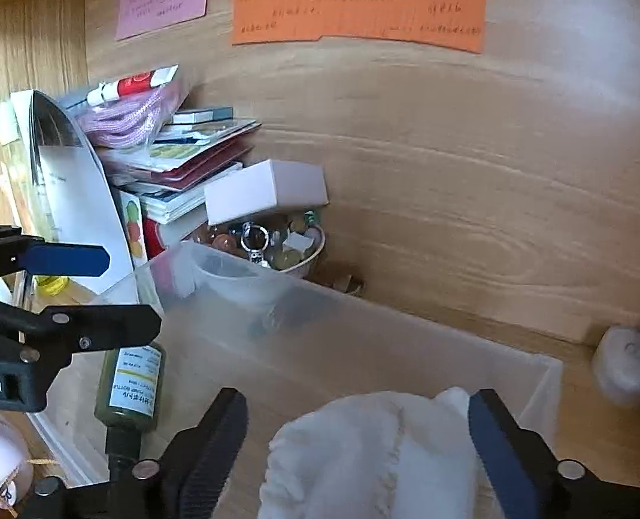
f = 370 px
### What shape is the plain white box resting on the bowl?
A rectangular block.

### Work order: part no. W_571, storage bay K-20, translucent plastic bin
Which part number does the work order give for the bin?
W_571

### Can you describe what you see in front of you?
I see a translucent plastic bin with a bunched white cloth item and a dark bottle in it, with black gripper fingers reaching in from the edges. Behind it, against a wood-grain surface, are a pile of papers and packets, a small white box and a bowl of small objects. Pink and orange notes with handwriting are stuck up above.

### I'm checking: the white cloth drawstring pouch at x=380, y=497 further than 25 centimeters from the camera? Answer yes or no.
No.

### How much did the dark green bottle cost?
I can't tell from the photo.

